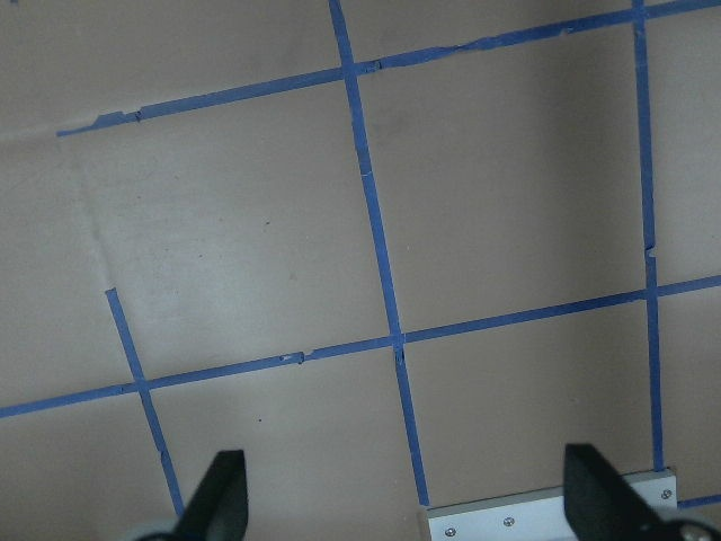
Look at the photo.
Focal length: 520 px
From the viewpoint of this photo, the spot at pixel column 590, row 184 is 45.4 cm away.
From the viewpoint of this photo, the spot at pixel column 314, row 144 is 44.2 cm away.
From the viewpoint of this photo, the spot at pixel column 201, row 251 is 46.5 cm away.
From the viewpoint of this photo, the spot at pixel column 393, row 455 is 52.1 cm away.
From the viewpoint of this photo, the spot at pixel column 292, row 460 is 52.1 cm away.
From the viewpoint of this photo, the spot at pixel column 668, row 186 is 45.6 cm away.
